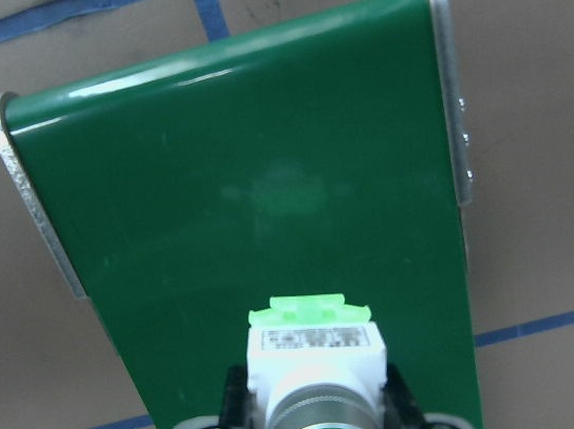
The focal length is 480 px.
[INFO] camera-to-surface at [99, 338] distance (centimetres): 28.7
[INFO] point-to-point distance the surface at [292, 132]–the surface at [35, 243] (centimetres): 17.1
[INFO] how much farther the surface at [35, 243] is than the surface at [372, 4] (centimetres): 9.9
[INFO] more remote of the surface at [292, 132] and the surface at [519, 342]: surface at [519, 342]
